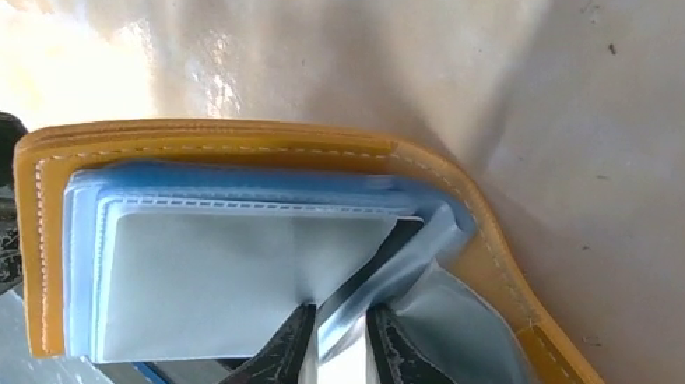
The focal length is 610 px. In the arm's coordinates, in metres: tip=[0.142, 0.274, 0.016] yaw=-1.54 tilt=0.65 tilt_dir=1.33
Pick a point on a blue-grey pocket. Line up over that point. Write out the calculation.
Blue-grey pocket: pixel (227, 267)
Spot straight below the gripper: (342, 312)
Error right in the picture ≈ -0.009 m
Error up in the picture ≈ 0.030 m
Picture right, in the arm's axes = (cos(yaw), sin(yaw)) = (cos(-1.54), sin(-1.54)) = (0.031, -1.000)
Picture up, in the arm's axes = (-sin(yaw), cos(yaw)) = (1.000, 0.031)
Move = error right × picture right + error up × picture up = -0.009 × (0.031, -1.000) + 0.030 × (1.000, 0.031) = (0.030, 0.010) m
Goal = tip + move = (0.142, 0.274) + (0.030, 0.010) = (0.172, 0.284) m
Length of the move = √(0.030² + 0.010²) = 0.032 m
Lined up already (within 0.02 m)? 0.032 ≥ 0.02, so no
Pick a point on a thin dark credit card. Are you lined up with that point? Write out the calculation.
Thin dark credit card: pixel (371, 264)
Spot straight below the gripper: (342, 312)
Error right in the picture ≈ 0.009 m
Error up in the picture ≈ 0.022 m
Picture right, in the arm's axes = (cos(yaw), sin(yaw)) = (cos(-1.54), sin(-1.54)) = (0.031, -1.000)
Picture up, in the arm's axes = (-sin(yaw), cos(yaw)) = (1.000, 0.031)
Move = error right × picture right + error up × picture up = 0.009 × (0.031, -1.000) + 0.022 × (1.000, 0.031) = (0.022, -0.008) m
Goal = tip + move = (0.142, 0.274) + (0.022, -0.008) = (0.164, 0.266) m
Length of the move = √(0.022² + (-0.008)²) = 0.023 m
Lined up (within 0.02 m)? 0.023 ≥ 0.02, so no
